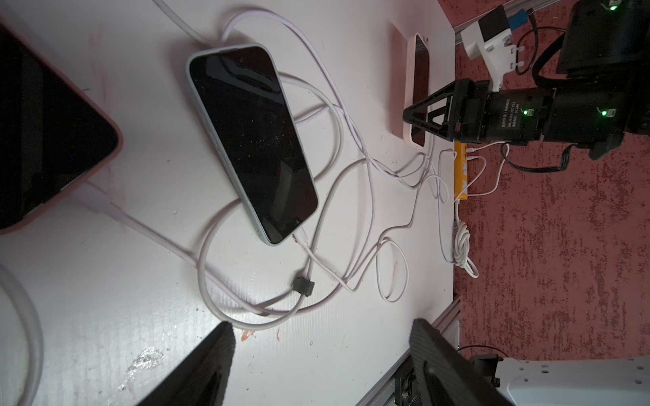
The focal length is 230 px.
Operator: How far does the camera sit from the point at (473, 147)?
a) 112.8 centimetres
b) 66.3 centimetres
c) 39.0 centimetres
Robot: b
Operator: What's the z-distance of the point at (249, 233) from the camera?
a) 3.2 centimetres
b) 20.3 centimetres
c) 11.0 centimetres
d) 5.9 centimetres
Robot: b
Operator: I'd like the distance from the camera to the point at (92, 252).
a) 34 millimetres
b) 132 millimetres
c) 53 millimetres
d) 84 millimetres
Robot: b
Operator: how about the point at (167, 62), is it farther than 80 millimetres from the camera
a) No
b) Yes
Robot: b
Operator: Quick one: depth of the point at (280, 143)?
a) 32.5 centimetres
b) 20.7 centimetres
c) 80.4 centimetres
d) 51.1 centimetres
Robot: b
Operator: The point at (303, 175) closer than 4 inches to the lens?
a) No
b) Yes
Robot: a
